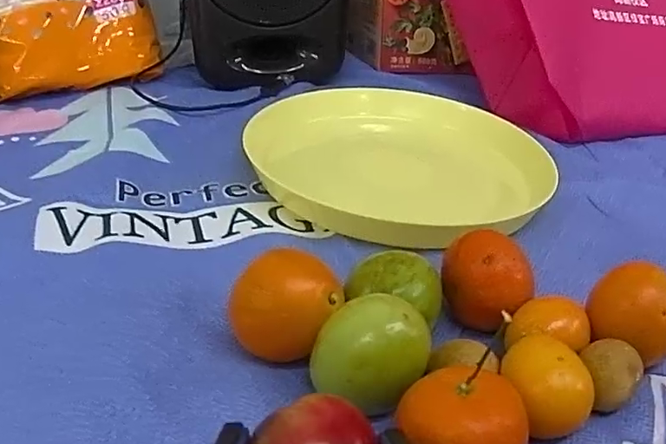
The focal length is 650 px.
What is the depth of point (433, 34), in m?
0.516
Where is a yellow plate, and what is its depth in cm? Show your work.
Pixel: (374, 165)
Edges: (243, 149), (556, 188)
Size in the image = sqrt((556 - 243)^2 + (188 - 149)^2) = 315 px
Real size: about 17.8 cm
Depth = focal length * real size / size in the image = 650 * 17.8 / 315 = 36.7 cm
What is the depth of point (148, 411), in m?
0.210
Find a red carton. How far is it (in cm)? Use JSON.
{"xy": [398, 20], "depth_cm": 50.6}
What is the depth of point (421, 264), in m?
0.247
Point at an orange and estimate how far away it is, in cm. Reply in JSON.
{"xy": [638, 302], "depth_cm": 22.1}
